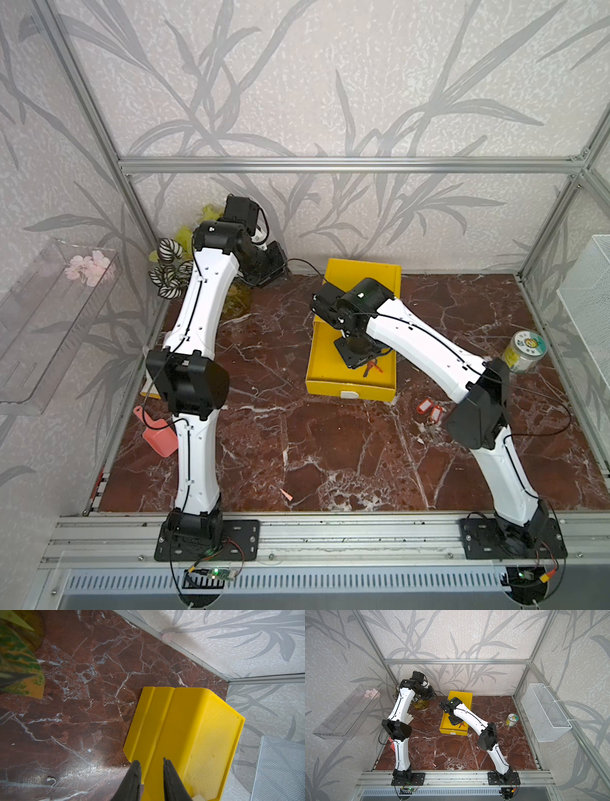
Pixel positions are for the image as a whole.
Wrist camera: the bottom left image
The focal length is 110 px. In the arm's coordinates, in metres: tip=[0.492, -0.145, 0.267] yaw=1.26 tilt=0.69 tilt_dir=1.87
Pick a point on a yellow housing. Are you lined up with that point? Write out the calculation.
Yellow housing: pixel (197, 726)
Going straight down, the gripper lands at: (102, 716)
Offset right in the picture ≈ 0.101 m
Offset up in the picture ≈ 0.012 m, ignoring height (the point only appears below the landing spot because of the viewpoint)
Picture right, in the arm's axes = (cos(yaw), sin(yaw)) = (cos(1.26), sin(1.26)) = (0.306, 0.952)
Picture up, in the arm's axes = (-sin(yaw), cos(yaw)) = (-0.952, 0.306)
Move = offset right × picture right + offset up × picture up = 0.101 × (0.306, 0.952) + 0.012 × (-0.952, 0.306) = (0.019, 0.100) m
New position = tip + move = (0.492, -0.145) + (0.019, 0.100) = (0.511, -0.045) m
Length of the move = √(0.019² + 0.100²) = 0.102 m
Lined up (within 0.02 m)? 0.102 ≥ 0.02, so no
